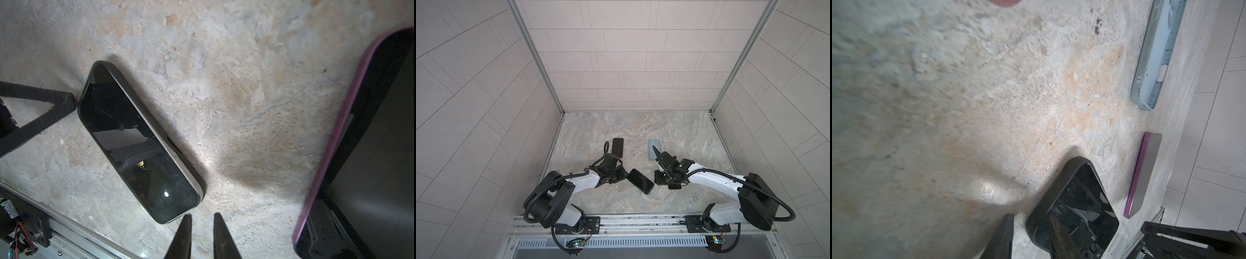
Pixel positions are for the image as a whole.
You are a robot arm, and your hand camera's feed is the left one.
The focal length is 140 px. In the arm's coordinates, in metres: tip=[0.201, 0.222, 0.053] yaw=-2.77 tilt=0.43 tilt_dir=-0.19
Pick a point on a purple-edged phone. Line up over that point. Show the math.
Purple-edged phone: at (331, 145)
Where the gripper would land: (214, 187)
Gap right in the image ≈ 0.076 m
Gap up in the image ≈ 0.046 m
Image right, in the arm's axes = (cos(yaw), sin(yaw)) = (cos(-2.77), sin(-2.77)) = (-0.932, -0.363)
Image up, in the arm's axes = (-sin(yaw), cos(yaw)) = (0.363, -0.932)
Move = gap right × image right + gap up × image up = 0.076 × (-0.932, -0.363) + 0.046 × (0.363, -0.932) = (-0.054, -0.070) m
Goal = tip + move = (0.201, 0.222) + (-0.054, -0.070) = (0.147, 0.152) m
Length of the move = √((-0.054)² + (-0.070)²) = 0.088 m
Lined up to begin with (within 0.02 m)? 0.088 ≥ 0.02, so no
